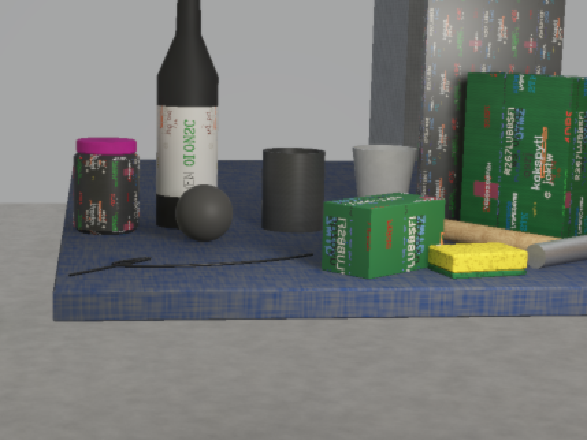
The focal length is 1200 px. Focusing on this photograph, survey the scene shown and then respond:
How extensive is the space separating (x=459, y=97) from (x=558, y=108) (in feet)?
0.667

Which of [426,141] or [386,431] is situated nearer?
[426,141]

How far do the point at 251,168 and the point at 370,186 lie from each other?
562mm

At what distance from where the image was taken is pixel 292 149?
5.016 feet

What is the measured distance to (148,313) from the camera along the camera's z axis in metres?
1.127

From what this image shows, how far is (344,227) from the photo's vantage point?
3.987 feet

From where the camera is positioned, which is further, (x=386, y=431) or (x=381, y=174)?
(x=386, y=431)

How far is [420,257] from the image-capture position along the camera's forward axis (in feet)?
4.127

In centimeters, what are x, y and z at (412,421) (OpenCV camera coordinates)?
(26.4, 44.7, 266.4)

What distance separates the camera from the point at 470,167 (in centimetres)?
149.7

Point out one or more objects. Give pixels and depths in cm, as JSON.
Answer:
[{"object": "cup", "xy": [383, 168], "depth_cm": 160.1}, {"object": "jar", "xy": [106, 186], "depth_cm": 140.2}, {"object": "box", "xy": [381, 234], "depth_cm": 120.5}, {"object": "bottle", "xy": [185, 110], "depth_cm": 144.9}]

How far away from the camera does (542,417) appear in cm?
272.0

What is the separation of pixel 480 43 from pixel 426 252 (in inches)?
16.36

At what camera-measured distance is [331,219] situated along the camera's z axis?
1.226 metres

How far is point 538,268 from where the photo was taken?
1280 millimetres

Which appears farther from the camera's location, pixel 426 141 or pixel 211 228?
pixel 426 141

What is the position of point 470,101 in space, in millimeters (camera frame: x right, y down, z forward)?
(218, -146, 1488)

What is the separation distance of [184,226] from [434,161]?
394mm
